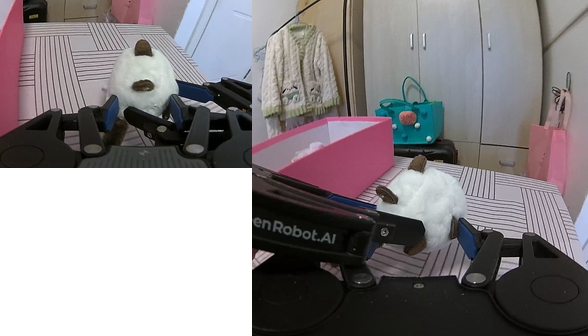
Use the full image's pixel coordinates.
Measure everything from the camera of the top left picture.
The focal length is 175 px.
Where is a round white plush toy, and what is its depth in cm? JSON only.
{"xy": [142, 80], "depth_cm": 15.3}
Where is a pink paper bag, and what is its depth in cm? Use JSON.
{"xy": [133, 0], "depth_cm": 80.9}
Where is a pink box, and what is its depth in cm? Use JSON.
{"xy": [4, 63], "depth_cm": 14.4}
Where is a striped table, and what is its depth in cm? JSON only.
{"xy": [66, 58], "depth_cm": 29.4}
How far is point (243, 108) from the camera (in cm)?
13.5
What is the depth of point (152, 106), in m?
0.149
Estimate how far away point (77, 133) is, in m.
0.192
